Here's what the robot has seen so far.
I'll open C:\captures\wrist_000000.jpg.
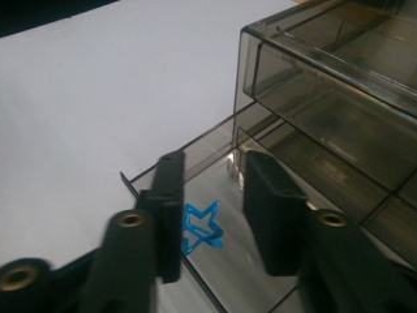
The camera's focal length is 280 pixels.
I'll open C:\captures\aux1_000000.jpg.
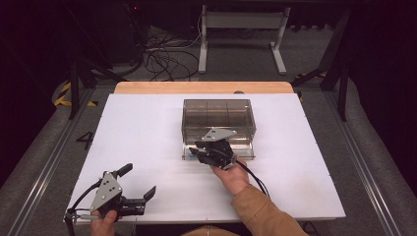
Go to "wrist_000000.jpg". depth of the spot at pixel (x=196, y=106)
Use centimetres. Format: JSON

{"answer_cm": 25}

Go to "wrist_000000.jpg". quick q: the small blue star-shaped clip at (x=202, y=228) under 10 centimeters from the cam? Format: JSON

{"answer": false}

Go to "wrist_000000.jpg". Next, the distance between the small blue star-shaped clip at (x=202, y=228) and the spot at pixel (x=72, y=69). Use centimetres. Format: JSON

{"answer_cm": 22}

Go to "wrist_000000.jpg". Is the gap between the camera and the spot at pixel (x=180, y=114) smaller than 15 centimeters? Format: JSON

{"answer": false}

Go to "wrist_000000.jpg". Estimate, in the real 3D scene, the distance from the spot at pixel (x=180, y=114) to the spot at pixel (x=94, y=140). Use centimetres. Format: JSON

{"answer_cm": 8}

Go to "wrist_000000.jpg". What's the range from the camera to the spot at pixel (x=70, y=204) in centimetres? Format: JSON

{"answer_cm": 19}

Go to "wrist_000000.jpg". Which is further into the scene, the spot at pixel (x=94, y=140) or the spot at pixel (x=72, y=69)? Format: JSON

{"answer": "spot at pixel (x=72, y=69)"}

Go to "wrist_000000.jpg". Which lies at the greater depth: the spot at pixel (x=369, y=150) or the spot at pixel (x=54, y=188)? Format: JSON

{"answer": "spot at pixel (x=54, y=188)"}

